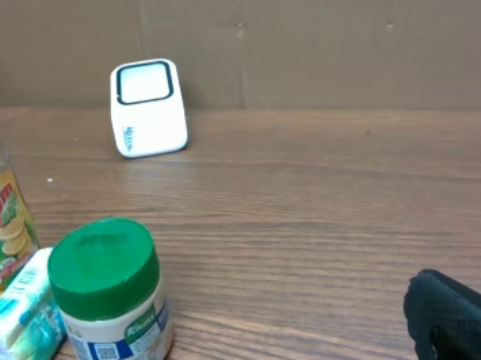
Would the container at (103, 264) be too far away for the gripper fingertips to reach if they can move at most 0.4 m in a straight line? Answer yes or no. No.
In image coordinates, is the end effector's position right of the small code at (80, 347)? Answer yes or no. Yes.
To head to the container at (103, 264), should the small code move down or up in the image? Up.
